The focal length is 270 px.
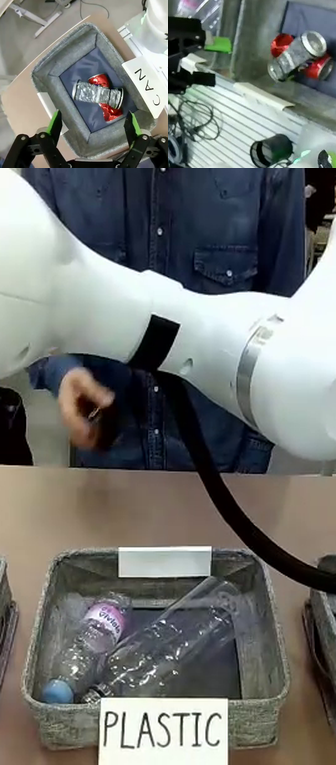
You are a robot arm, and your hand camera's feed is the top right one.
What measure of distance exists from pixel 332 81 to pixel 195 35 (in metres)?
0.299

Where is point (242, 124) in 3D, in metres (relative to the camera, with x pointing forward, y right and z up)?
(0.900, -0.029, -0.134)

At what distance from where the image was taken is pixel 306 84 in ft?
1.833

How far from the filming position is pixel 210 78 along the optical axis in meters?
0.437

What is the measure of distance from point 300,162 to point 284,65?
0.230 m

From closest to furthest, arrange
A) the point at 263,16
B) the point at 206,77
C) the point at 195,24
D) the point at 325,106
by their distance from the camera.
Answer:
the point at 195,24
the point at 206,77
the point at 325,106
the point at 263,16

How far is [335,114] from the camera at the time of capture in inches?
19.15

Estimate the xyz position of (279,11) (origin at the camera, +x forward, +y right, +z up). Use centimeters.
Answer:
(57.4, 6.1, 15.7)

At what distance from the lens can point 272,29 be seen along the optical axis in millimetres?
585

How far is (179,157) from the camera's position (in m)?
1.114

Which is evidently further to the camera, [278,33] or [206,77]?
[278,33]

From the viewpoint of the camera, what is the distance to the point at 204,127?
1038 millimetres

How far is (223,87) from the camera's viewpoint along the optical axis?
37.26 inches

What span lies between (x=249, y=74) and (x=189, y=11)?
287 millimetres

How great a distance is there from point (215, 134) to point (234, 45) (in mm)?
530

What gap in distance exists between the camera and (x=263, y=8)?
22.49 inches

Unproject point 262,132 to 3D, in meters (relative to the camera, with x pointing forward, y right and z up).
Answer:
(0.848, 0.034, -0.152)

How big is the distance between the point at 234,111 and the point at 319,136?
1.061 feet

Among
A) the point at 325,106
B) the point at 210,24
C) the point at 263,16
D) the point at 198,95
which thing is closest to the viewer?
the point at 325,106

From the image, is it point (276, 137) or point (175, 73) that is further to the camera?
point (276, 137)

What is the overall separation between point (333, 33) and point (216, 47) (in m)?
0.247

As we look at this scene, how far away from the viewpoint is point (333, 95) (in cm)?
51.9

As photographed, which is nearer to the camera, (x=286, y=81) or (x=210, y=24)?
(x=286, y=81)
